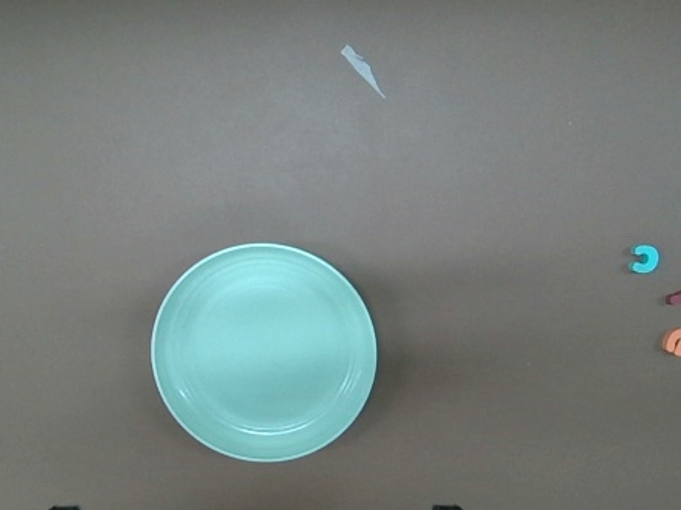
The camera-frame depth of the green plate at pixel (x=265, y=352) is 53 cm.
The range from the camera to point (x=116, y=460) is 54 cm.
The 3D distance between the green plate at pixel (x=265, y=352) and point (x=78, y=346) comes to 18 cm.
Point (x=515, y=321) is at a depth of 54 cm.
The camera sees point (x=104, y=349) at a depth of 53 cm.
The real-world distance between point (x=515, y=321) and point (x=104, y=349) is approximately 38 cm.
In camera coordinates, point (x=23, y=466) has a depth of 53 cm.
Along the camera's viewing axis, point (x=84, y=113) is 51 cm out.
